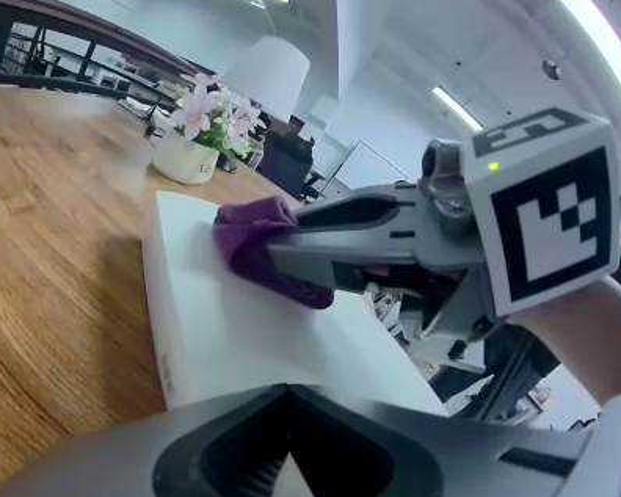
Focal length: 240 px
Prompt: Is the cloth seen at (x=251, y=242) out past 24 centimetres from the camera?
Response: No.

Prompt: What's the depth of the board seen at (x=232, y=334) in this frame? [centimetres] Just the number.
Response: 12.7

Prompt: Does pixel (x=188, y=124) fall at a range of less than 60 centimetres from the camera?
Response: Yes.

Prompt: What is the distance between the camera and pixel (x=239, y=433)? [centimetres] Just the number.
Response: 6.5

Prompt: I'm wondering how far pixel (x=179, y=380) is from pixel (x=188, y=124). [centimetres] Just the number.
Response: 36.8

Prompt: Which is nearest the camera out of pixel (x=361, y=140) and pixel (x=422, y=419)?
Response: pixel (x=422, y=419)

